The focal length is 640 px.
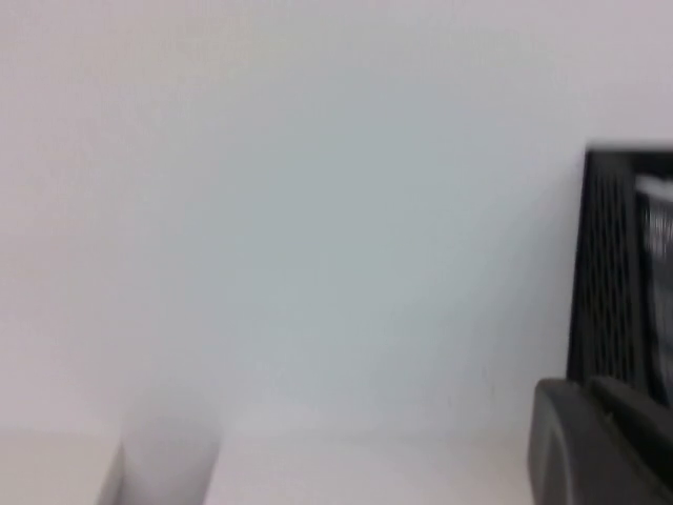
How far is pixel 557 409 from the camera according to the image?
99mm

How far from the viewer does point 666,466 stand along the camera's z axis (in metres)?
0.086

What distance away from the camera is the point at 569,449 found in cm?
8.8

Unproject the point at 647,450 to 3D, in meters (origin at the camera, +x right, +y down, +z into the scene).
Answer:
(0.044, 0.026, 0.089)

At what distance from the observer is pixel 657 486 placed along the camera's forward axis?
0.078 metres

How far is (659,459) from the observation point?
87 millimetres

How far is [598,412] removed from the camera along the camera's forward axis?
9.6cm

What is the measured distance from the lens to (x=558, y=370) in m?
0.606

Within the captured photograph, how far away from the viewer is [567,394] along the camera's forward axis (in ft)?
0.337

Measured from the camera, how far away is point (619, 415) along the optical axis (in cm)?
9.6
